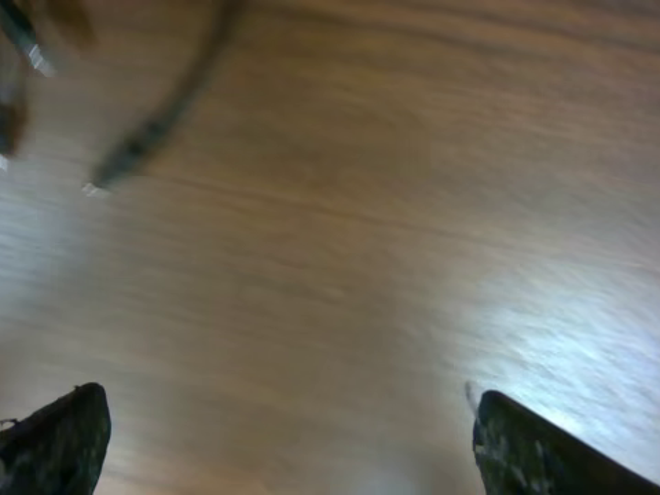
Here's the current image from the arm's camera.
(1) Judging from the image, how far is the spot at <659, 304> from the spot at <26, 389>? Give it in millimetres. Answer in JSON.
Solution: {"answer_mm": 313}
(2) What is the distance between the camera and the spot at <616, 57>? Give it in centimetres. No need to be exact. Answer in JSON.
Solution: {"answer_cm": 15}
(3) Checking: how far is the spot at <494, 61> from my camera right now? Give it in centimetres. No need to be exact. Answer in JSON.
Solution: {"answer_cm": 16}
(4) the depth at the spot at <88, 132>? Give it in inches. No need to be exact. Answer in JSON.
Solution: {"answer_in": 7}
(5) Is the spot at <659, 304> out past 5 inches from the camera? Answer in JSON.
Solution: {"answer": true}
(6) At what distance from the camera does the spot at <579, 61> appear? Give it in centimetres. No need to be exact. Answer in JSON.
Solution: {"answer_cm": 16}
